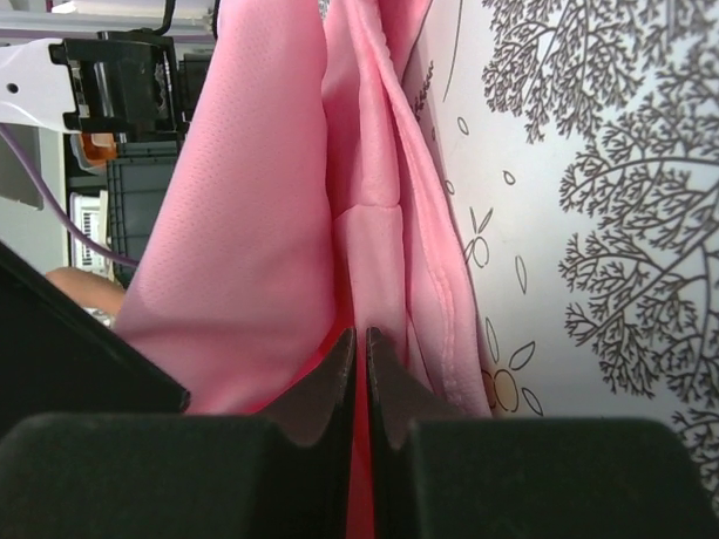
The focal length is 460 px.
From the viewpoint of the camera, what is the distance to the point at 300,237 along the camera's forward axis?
0.140m

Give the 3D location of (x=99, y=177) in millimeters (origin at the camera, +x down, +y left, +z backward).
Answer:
(-477, 1351, -2395)

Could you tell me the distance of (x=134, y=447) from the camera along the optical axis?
0.106 ft

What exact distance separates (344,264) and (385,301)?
0.024 meters

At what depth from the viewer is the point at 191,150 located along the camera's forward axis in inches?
4.80

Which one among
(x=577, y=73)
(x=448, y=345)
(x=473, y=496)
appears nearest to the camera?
(x=473, y=496)

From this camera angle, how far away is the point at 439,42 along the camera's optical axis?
4.45 inches

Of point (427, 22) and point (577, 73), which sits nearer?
point (577, 73)

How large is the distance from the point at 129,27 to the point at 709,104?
80.4 cm

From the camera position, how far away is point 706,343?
0.058 metres

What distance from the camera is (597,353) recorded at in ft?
0.246

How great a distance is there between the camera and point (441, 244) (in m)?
0.119

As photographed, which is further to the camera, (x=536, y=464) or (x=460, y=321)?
(x=460, y=321)

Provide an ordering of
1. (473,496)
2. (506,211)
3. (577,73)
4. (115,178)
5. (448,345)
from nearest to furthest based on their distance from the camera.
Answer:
1. (473,496)
2. (577,73)
3. (506,211)
4. (448,345)
5. (115,178)

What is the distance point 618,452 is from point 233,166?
0.113m

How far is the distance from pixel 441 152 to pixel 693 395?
0.078 m

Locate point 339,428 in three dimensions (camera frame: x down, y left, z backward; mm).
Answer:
(27, 3, -79)

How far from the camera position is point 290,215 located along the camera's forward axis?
0.447 ft

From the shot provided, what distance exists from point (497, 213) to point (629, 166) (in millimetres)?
33

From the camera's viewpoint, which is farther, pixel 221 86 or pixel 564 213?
pixel 221 86

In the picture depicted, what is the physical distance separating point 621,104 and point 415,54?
0.237 ft

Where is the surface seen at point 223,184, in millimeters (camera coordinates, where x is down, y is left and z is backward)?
(-23, 36, -123)

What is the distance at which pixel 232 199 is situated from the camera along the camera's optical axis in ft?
0.408
